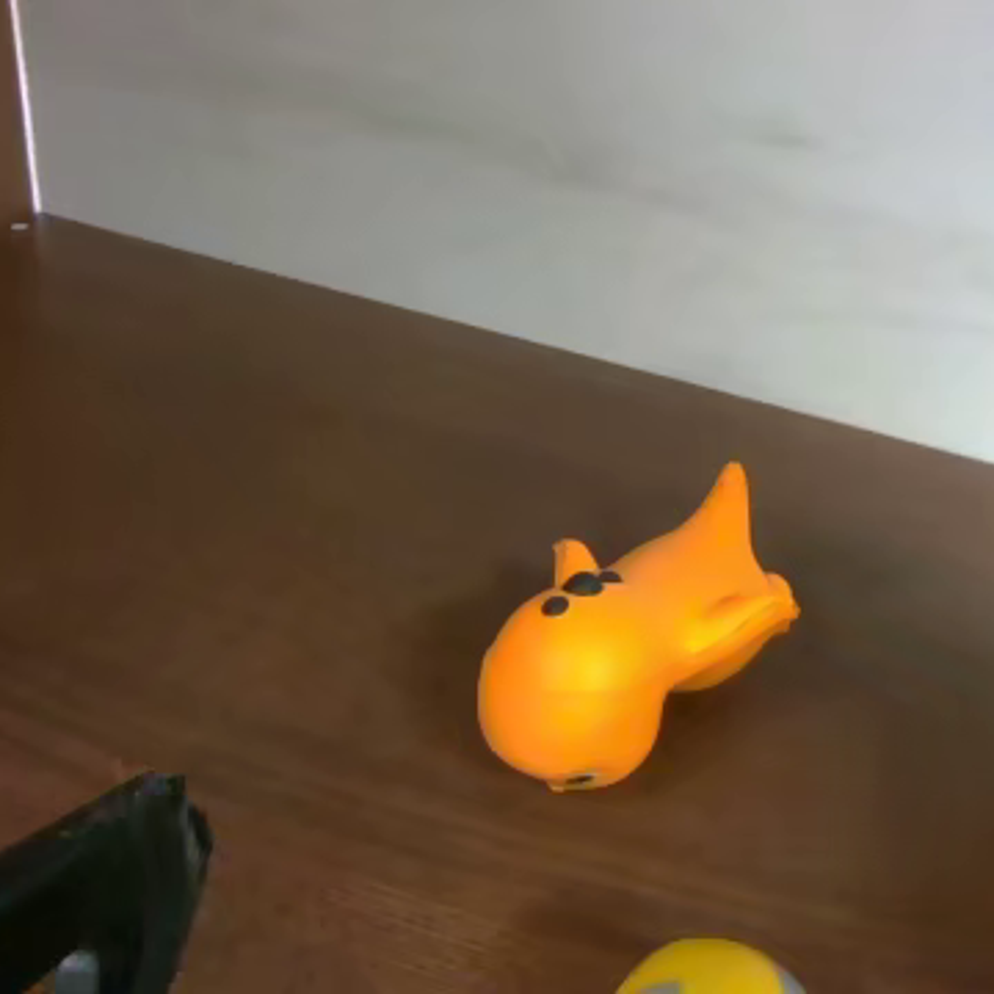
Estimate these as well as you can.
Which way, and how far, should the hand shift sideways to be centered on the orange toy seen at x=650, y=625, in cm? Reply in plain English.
Around 0.6 centimetres right.

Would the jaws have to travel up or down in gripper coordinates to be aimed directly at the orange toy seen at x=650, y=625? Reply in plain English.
Move down.

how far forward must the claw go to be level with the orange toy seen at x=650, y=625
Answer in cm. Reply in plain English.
18.0 centimetres.

